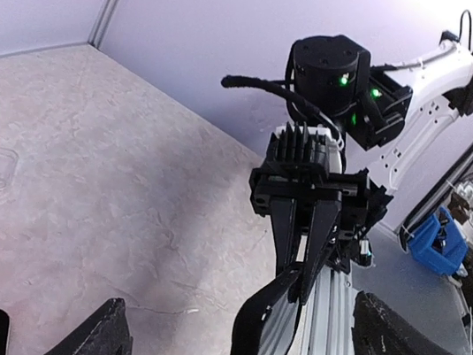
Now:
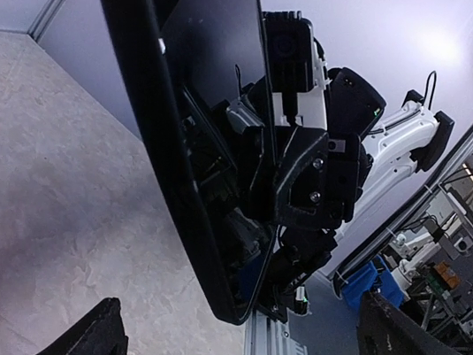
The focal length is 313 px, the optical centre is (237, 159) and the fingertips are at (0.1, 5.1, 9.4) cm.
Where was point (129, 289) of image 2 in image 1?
[206, 249]
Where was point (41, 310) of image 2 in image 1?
[134, 269]
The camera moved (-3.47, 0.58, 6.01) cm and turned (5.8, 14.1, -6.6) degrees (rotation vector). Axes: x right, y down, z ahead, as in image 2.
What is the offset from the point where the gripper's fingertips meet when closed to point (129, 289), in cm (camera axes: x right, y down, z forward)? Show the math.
In image 1: (206, 249)
Lens distortion: too large to triangulate
Depth by eye ≈ 30.9 cm
Right of the camera ≈ -11.8 cm
Down from the camera ≈ 14.2 cm
From the fingertips = (right, down, depth) − fingertips = (-11.8, 14.2, 30.9) − (0.1, 5.1, 9.4) = (-11.9, 9.1, 21.5) cm
Between the fingers? no
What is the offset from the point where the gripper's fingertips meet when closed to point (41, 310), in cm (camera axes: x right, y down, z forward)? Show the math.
In image 1: (134, 269)
Lens distortion: too large to triangulate
Depth by eye ≈ 20.9 cm
Right of the camera ≈ -16.8 cm
Down from the camera ≈ 12.8 cm
From the fingertips = (right, down, depth) − fingertips = (-16.8, 12.8, 20.9) − (0.1, 5.1, 9.4) = (-16.9, 7.7, 11.5) cm
Between the fingers? no
